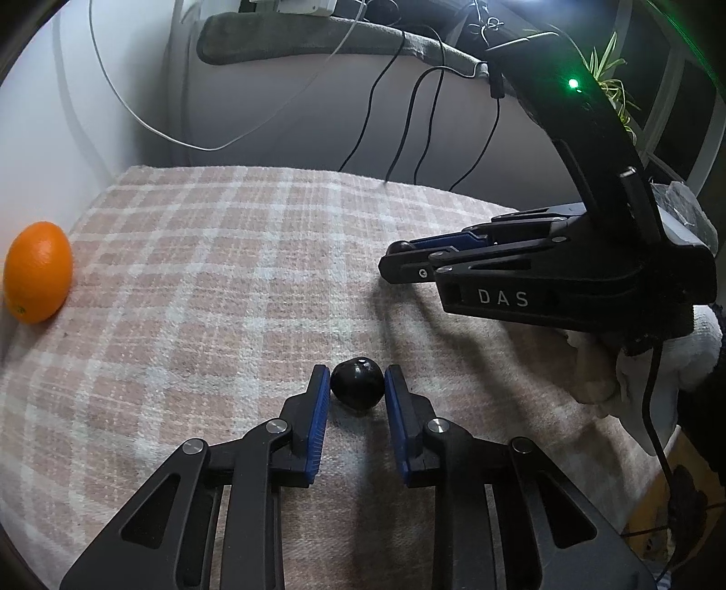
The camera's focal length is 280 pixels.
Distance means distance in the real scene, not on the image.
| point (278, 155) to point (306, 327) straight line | 35.0 centimeters |
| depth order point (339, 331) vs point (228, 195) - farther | Point (228, 195) |
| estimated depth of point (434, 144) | 39.8 centimeters |
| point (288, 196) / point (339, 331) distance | 14.3 centimeters |
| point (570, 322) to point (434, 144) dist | 42.8 centimeters |
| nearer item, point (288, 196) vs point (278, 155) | Point (288, 196) |
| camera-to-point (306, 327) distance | 15.6 centimeters |
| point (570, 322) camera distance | 7.0 centimeters |
